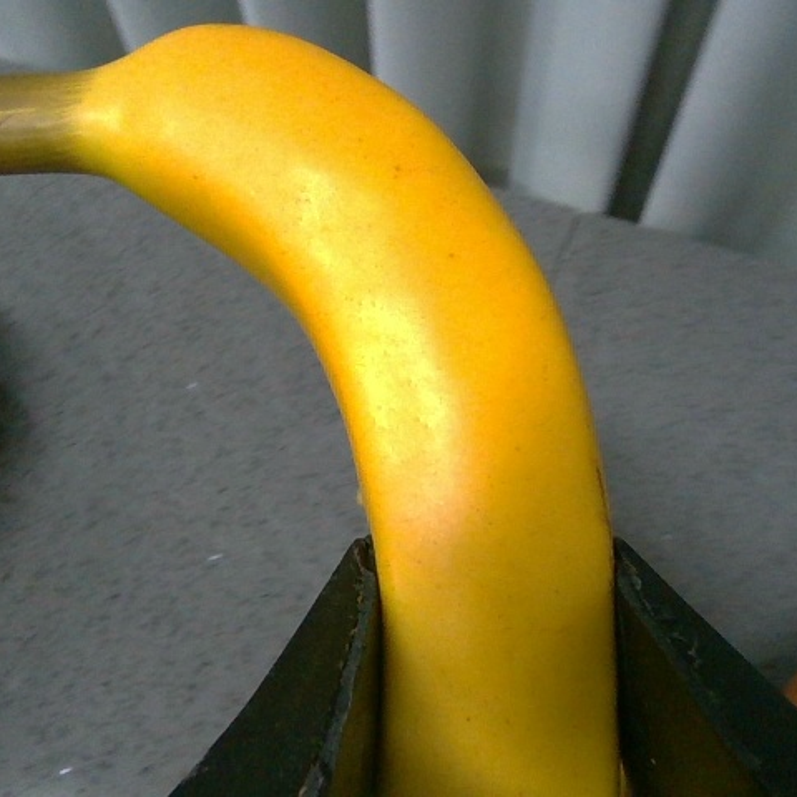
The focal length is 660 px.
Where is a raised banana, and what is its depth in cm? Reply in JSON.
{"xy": [442, 415], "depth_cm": 8.0}
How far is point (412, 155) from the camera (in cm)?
8.8
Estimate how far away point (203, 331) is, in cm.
35.8
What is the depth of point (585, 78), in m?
0.35
